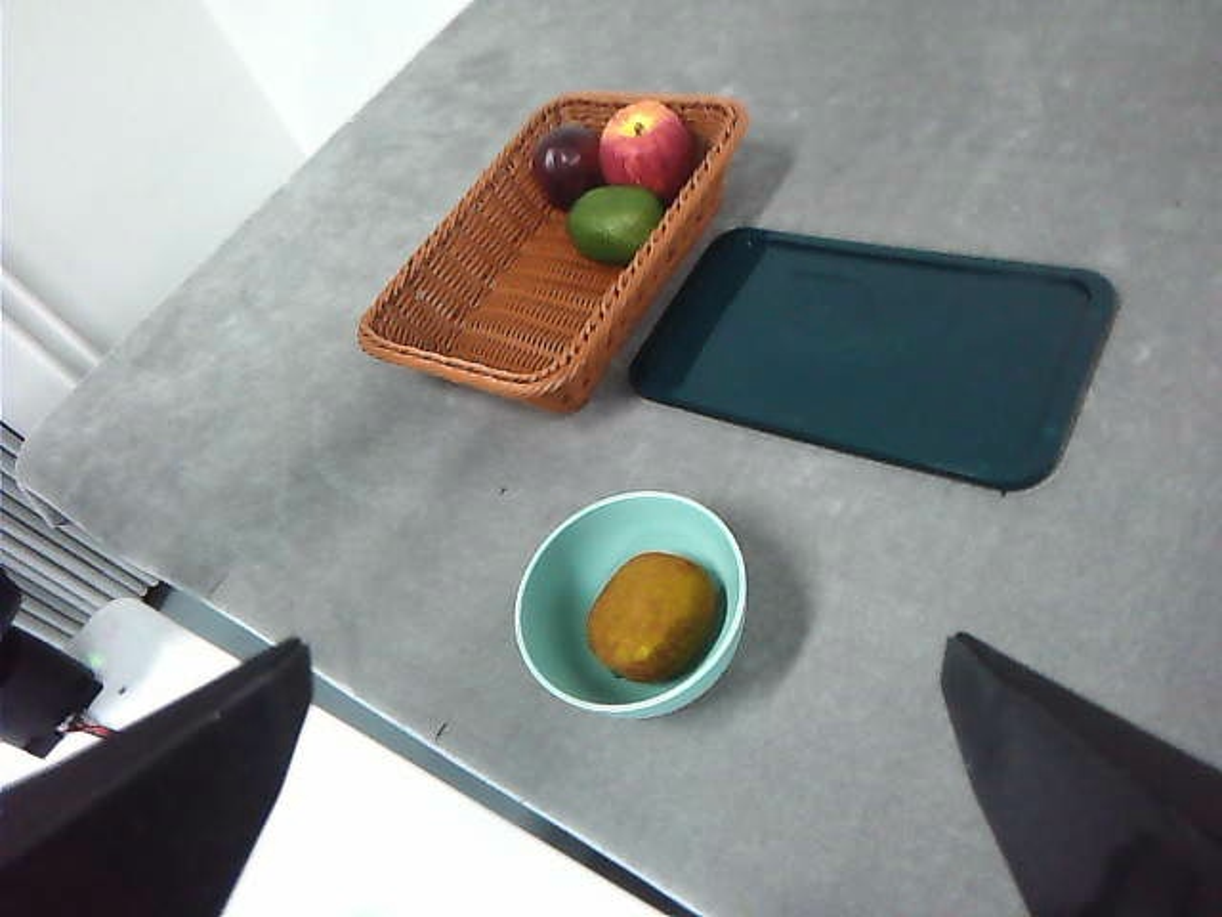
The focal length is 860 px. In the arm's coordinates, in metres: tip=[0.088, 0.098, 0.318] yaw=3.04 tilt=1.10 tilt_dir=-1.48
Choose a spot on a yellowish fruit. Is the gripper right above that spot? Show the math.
Yellowish fruit: pixel (653, 616)
Where the gripper would land: below the picture
Gap right in the picture ≈ -0.077 m
Gap up in the picture ≈ 0.155 m
Picture right, in the arm's axes = (cos(yaw), sin(yaw)) = (cos(3.04), sin(3.04)) = (-0.995, 0.101)
Picture up, in the arm's axes = (-sin(yaw), cos(yaw)) = (-0.101, -0.995)
Move = gap right · picture right + gap up · picture up = -0.077 · (-0.995, 0.101) + 0.155 · (-0.101, -0.995) = (0.061, -0.162) m
New position = tip + move = (0.088, 0.098) + (0.061, -0.162) = (0.149, -0.064) m
Distance to move = √(0.061² + (-0.162)²) = 0.173 m
Lined up (within 0.02 m)? 0.173 ≥ 0.02, so no
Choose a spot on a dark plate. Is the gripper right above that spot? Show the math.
Dark plate: pixel (879, 348)
Where the gripper would land: below the picture
Gap right in the picture ≈ 0.059 m
Gap up in the picture ≈ 0.336 m
Picture right, in the arm's axes = (cos(yaw), sin(yaw)) = (cos(3.04), sin(3.04)) = (-0.995, 0.101)
Picture up, in the arm's axes = (-sin(yaw), cos(yaw)) = (-0.101, -0.995)
Move = gap right · picture right + gap up · picture up = 0.059 · (-0.995, 0.101) + 0.336 · (-0.101, -0.995) = (-0.093, -0.328) m
New position = tip + move = (0.088, 0.098) + (-0.093, -0.328) = (-0.005, -0.230) m
Distance to move = √((-0.093)² + (-0.328)²) = 0.341 m
Lined up (within 0.02 m)? 0.341 ≥ 0.02, so no
